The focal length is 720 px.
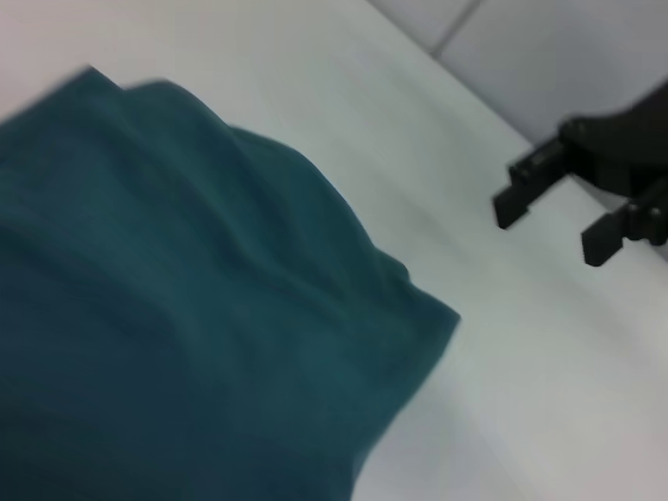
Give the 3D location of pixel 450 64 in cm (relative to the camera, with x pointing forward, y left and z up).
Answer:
(80.0, -12.7, 20.2)

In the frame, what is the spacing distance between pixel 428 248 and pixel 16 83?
0.284 meters

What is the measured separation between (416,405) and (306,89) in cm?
28.7

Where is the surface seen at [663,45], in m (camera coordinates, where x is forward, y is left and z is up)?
(0.699, -0.309, 0.192)

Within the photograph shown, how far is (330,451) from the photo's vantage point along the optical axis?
0.341 m

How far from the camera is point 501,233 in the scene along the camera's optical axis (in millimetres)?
601

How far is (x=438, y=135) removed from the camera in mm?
664

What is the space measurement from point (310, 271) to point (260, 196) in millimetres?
56

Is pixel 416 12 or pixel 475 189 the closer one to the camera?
pixel 475 189

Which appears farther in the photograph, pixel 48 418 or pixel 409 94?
pixel 409 94

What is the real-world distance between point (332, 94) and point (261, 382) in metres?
0.322

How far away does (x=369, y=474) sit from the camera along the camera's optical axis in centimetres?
34.7

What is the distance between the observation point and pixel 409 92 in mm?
693

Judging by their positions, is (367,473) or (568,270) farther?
(568,270)

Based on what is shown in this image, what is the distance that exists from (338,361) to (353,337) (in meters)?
0.022

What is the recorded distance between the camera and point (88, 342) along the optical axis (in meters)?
0.308

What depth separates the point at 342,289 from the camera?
42.2 cm

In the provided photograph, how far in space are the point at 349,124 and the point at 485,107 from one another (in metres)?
0.253

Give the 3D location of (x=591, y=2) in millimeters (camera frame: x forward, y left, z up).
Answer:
(710, -245, 236)

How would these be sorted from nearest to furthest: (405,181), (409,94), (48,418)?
(48,418) → (405,181) → (409,94)

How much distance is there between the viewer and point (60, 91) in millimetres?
402

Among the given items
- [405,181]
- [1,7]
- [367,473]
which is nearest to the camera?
[367,473]

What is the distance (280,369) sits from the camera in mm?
356
